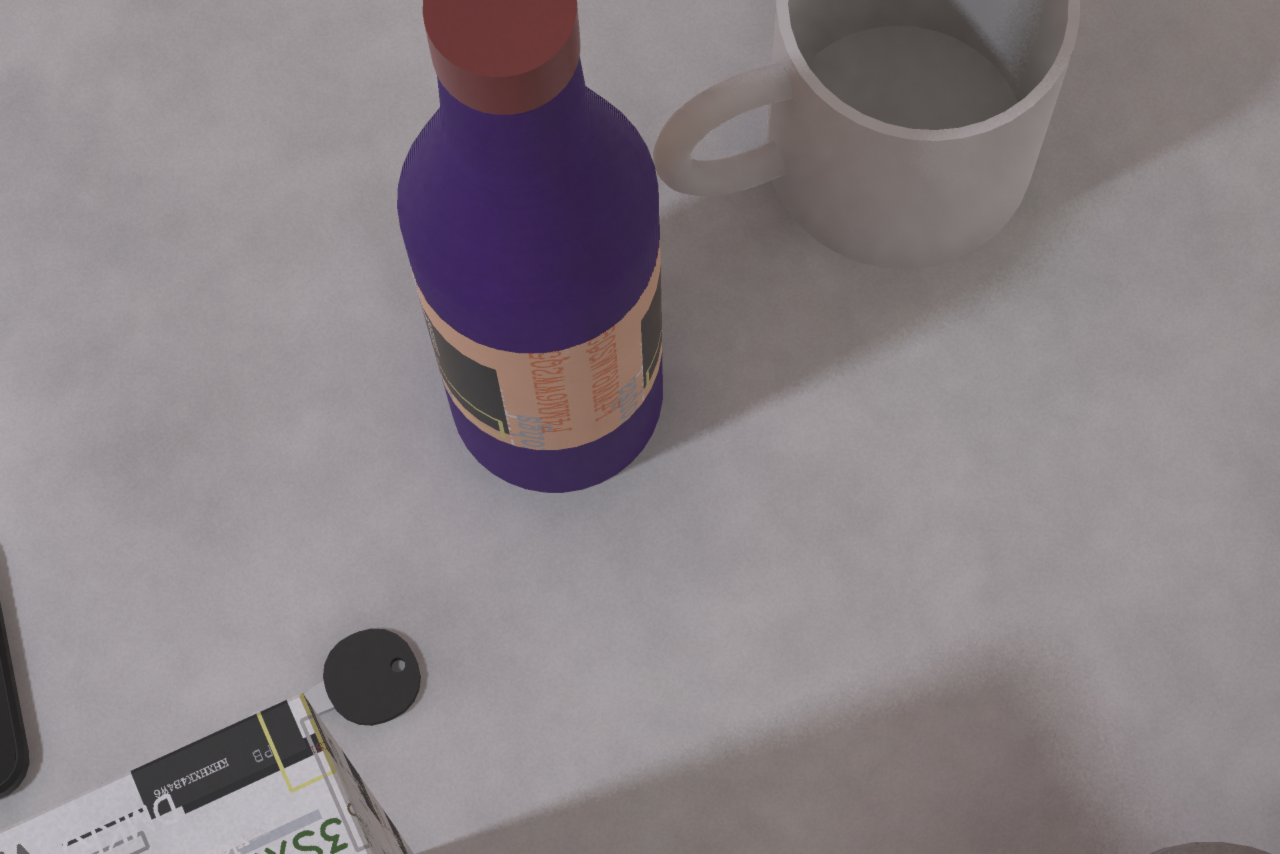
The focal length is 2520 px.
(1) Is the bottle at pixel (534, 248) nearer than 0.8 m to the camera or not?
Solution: Yes.
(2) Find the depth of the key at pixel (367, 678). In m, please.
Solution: 0.679 m.
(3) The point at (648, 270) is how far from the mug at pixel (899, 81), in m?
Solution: 0.173 m.
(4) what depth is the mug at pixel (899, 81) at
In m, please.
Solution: 0.730 m.
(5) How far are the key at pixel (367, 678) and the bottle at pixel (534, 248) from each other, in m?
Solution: 0.177 m.
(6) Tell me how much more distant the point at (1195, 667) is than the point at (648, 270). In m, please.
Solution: 0.093 m.
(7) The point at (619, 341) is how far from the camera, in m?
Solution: 0.602 m.
